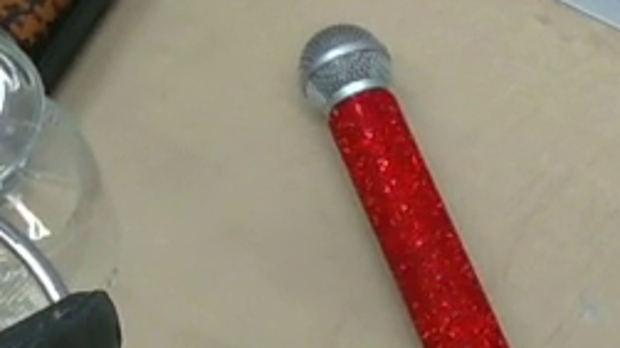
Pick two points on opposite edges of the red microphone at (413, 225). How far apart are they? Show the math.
Physical size ≈ 3.6 cm
Edge pixels: (379, 240), (445, 211)
Size in the image = √((445 − 379)² + (240 − 211)²) = 72 px
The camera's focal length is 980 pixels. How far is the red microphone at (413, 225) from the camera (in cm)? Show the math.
Depth = focal length × physical size ÷ size in the image = 980 × 3.6 ÷ 72 = 49.0 cm
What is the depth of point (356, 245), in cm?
51.8
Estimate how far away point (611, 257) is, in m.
0.53
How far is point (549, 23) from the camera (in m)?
0.60
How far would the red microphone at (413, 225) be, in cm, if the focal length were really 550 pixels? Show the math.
Depth = focal length × physical size ÷ size in the image = 550 × 3.6 ÷ 72 = 27.5 cm
